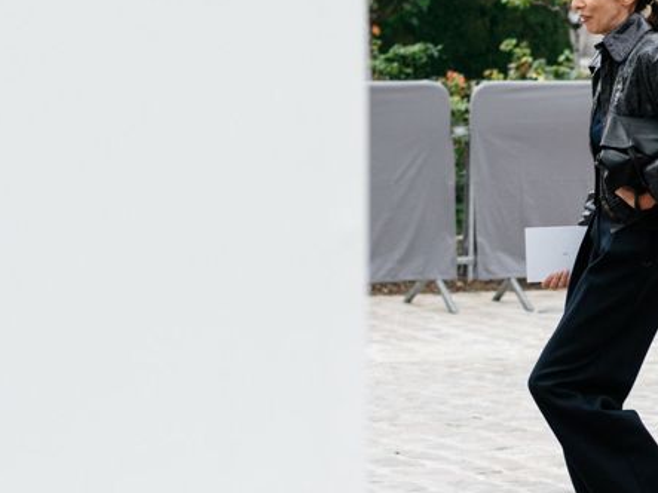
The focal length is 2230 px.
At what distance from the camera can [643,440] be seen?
19.2 feet

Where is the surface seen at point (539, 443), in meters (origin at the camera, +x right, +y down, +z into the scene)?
(0.81, 0.76, 8.58)

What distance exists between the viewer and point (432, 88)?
13.9 m

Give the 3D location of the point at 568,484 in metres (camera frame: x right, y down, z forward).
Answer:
(0.82, 0.82, 7.62)

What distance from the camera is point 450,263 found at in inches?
542

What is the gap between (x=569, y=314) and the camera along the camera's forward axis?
19.3 ft

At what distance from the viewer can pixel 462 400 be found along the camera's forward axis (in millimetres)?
9915

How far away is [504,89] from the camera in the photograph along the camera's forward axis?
1406 cm

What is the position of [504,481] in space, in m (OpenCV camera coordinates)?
(0.61, 0.81, 7.70)

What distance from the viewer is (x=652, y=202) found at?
18.8ft

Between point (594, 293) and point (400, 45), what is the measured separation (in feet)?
38.4

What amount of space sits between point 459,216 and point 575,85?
125 cm

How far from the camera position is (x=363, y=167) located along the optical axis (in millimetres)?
1504

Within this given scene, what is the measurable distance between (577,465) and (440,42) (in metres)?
12.6

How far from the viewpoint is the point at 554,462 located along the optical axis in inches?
319
